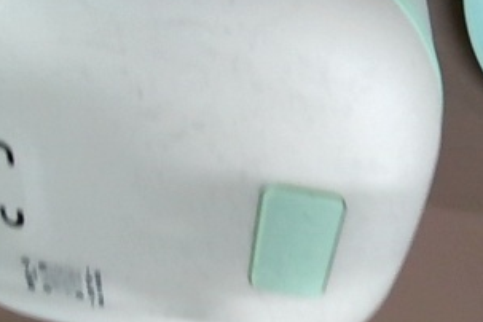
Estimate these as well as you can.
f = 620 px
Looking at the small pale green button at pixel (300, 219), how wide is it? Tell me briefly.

It measures about 0.026 m.

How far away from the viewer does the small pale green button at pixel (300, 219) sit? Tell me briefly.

Roughly 0.188 m.

